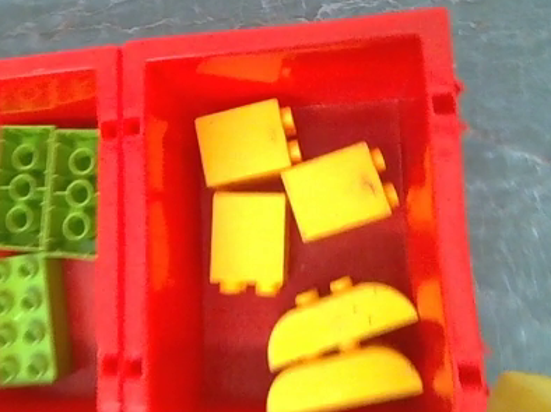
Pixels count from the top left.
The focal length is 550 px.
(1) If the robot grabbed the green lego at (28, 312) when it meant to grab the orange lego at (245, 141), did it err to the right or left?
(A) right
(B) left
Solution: (B) left
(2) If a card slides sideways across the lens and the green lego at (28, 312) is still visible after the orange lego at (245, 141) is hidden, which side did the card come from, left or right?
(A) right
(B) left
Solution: (A) right
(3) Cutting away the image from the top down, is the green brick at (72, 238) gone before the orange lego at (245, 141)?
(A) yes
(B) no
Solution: (B) no
